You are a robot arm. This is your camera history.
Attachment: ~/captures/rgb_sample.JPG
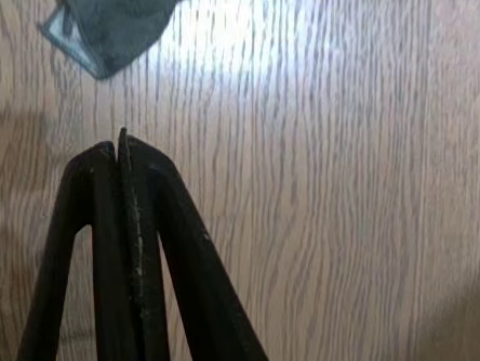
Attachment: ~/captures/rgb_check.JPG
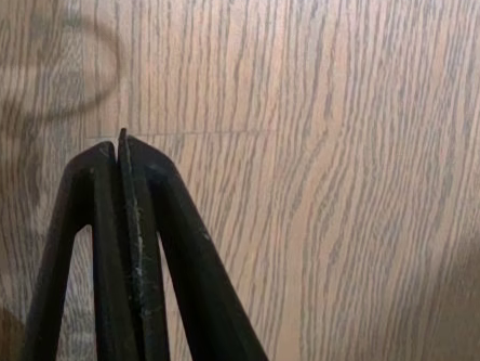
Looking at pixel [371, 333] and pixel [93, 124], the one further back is pixel [371, 333].
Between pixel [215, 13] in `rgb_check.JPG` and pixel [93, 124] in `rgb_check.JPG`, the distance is 10.4 centimetres.
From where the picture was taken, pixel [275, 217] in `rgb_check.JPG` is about 51.0 centimetres away.
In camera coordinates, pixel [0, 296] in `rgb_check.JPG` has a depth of 49.0 centimetres.
